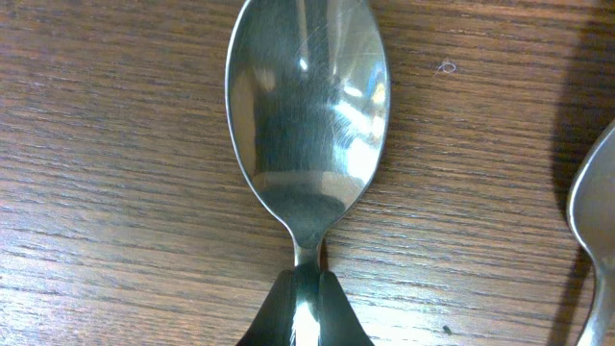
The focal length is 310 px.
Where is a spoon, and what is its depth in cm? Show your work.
Pixel: (308, 86)
Edge pixels: (243, 173), (374, 173)
Apparent size = 374 - 243 = 131 px
Physical size ~ 3.7 cm
Distance = focal length * physical size / apparent size = 310 * 3.7 / 131 = 8.8 cm
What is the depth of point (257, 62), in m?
0.084
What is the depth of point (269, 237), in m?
0.100
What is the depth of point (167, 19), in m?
0.090
